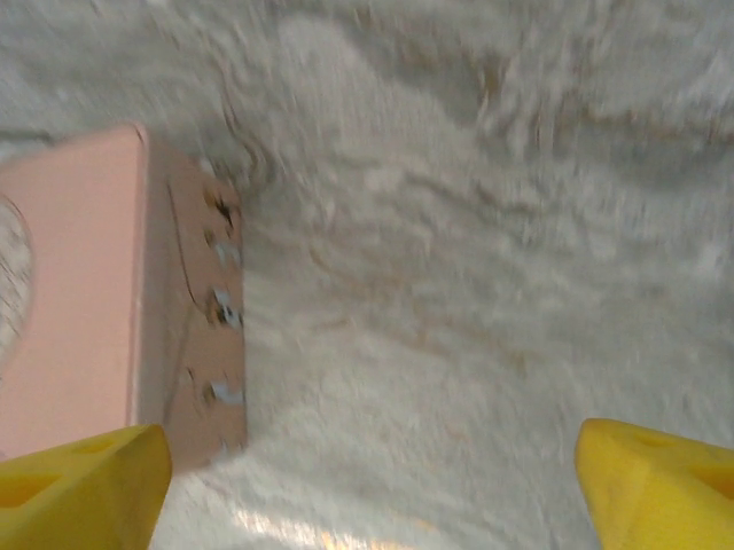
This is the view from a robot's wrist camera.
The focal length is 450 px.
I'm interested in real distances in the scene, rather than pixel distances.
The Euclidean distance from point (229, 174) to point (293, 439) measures 7.0 in.
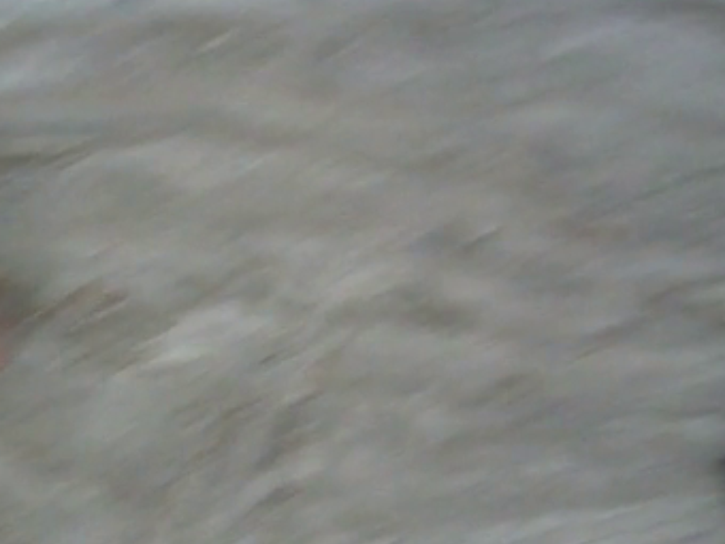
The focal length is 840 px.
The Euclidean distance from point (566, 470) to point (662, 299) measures 3.8 in.
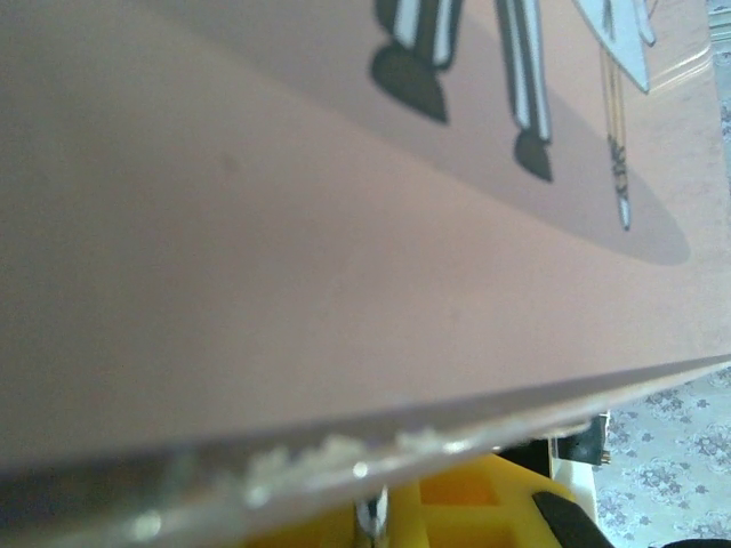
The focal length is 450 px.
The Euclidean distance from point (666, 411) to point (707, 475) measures 3.9 in.
